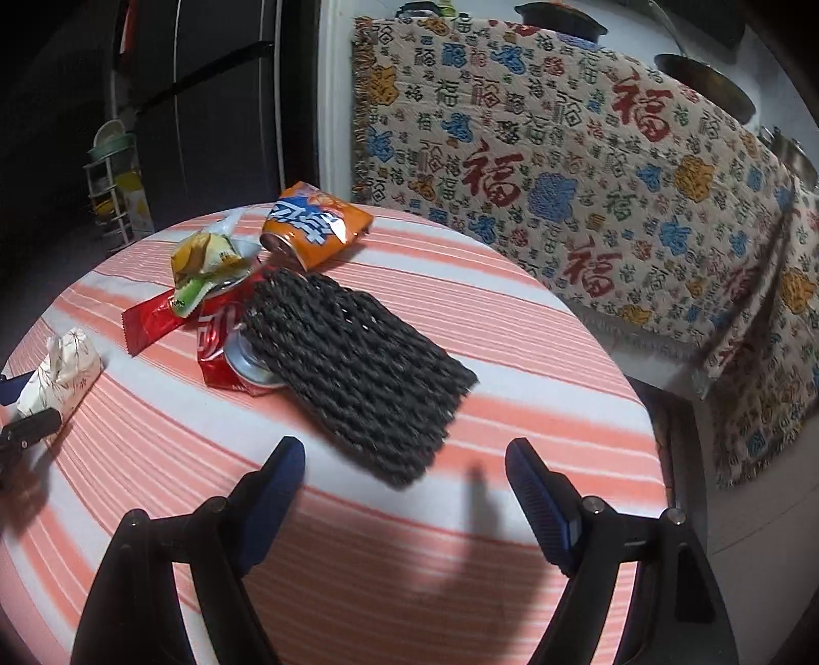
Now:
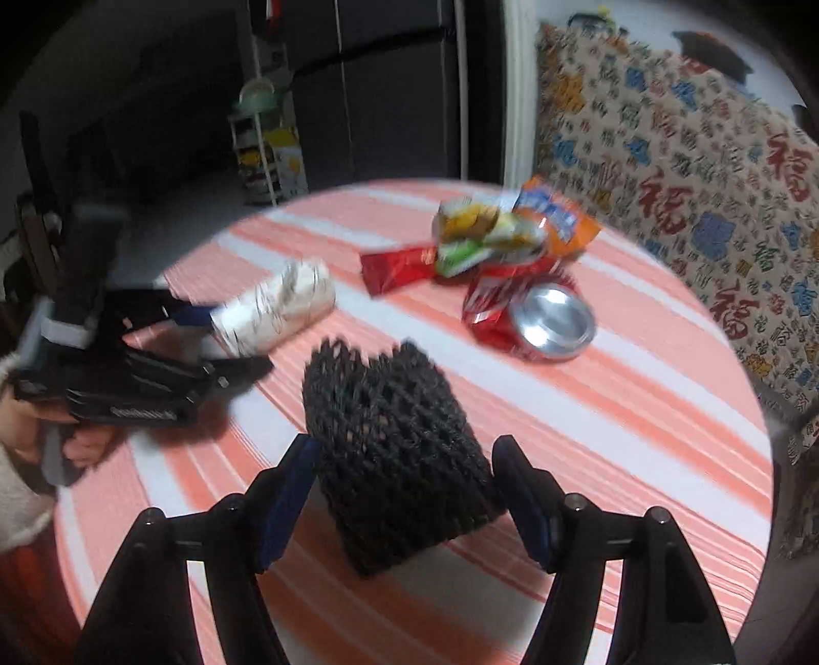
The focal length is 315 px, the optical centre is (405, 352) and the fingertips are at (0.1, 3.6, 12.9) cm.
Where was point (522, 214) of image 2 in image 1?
[268, 227]
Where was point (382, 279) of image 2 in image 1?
[138, 333]
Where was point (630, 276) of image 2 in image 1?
[411, 263]
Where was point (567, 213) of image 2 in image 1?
[325, 211]
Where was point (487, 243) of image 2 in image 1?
[207, 275]
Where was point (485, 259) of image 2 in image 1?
[207, 292]
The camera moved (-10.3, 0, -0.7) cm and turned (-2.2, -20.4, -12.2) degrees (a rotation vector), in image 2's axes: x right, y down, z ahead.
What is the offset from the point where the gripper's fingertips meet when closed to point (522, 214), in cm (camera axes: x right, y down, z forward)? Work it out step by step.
In image 1: (268, 227)
Lens distortion: too large to triangulate
Depth ≈ 24.4 cm
Right of the camera ≈ 10.3 cm
Down from the camera ≈ -12.1 cm
From the fingertips = (right, down, depth) − fingertips = (10.3, -12.1, 24.4) − (0.1, 3.6, 12.9) = (10.2, -15.7, 11.5) cm
Would closing now pinch that exact spot? no
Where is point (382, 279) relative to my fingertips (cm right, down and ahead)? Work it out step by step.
In image 1: (138, 333)
Lens distortion: too large to triangulate
Depth ≈ 23.1 cm
Right of the camera = (x − centre x) × depth / focal length = (382 − 405) × 23.1 / 315 = -1.7 cm
Down from the camera = (y − centre y) × depth / focal length = (279 − 352) × 23.1 / 315 = -5.4 cm
From the fingertips = (right, down, depth) − fingertips = (-1.7, -5.4, 23.1) − (0.1, 3.6, 12.9) = (-1.8, -9.0, 10.2) cm
Would closing now pinch that exact spot? no
